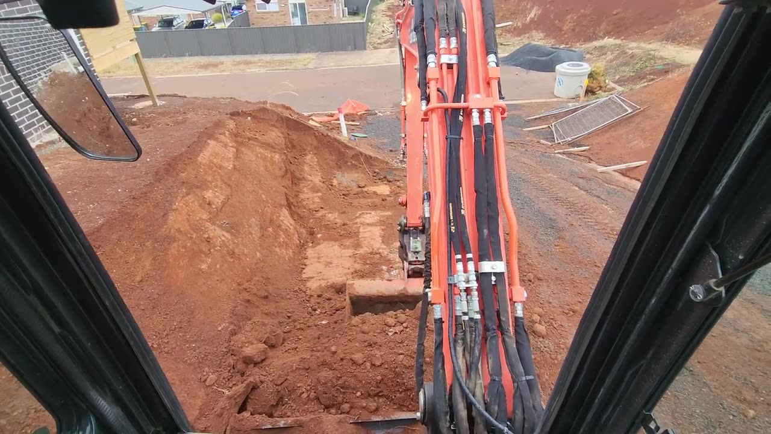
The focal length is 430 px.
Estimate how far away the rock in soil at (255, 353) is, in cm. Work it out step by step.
Endpoints: (239, 356), (268, 352)
Real size ≈ 26.6 cm
Size in the image = sqrt((268 - 239)^2 + (356 - 352)^2) = 29 px
Depth = focal length * real size / size in the image = 430 * 26.6 / 29 = 394.4 cm
